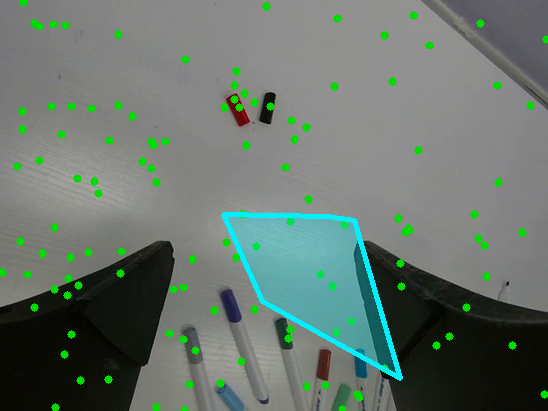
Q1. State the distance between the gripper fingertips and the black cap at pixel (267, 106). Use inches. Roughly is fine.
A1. Close to 9 inches.

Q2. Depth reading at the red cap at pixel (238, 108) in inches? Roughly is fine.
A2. Approximately 13 inches.

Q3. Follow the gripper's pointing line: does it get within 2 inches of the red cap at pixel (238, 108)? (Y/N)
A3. N

